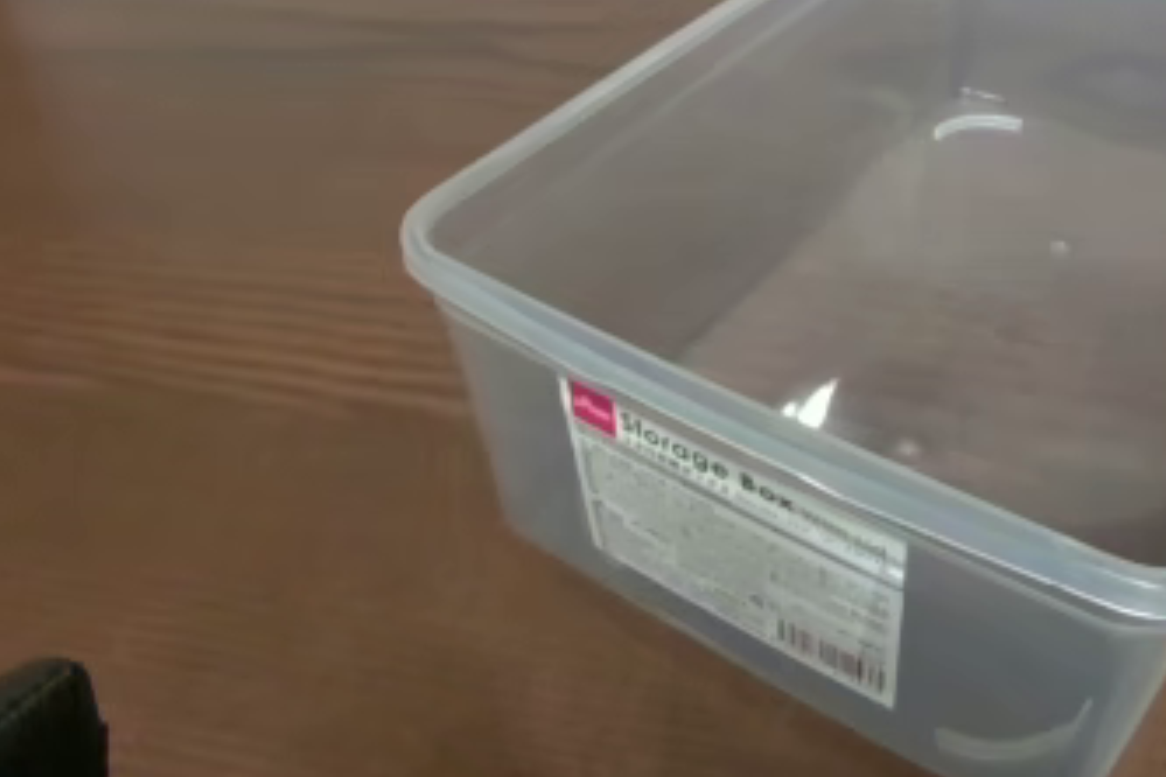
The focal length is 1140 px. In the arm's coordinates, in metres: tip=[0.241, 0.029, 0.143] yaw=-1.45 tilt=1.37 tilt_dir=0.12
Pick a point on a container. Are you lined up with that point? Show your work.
Container: pixel (642, 456)
Spot straight below the gripper: below the image
Gap right in the image ≈ -0.016 m
Gap up in the image ≈ 0.107 m
Image right, in the arm's axes = (cos(yaw), sin(yaw)) = (cos(-1.45), sin(-1.45)) = (0.121, -0.993)
Image up, in the arm's axes = (-sin(yaw), cos(yaw)) = (0.993, 0.121)
Move = gap right × image right + gap up × image up = -0.016 × (0.121, -0.993) + 0.107 × (0.993, 0.121) = (0.104, 0.029) m
New position = tip + move = (0.241, 0.029) + (0.104, 0.029) = (0.345, 0.058) m
Length of the move = √(0.104² + 0.029²) = 0.108 m
Lined up (within 0.02 m)? 0.108 ≥ 0.02, so no
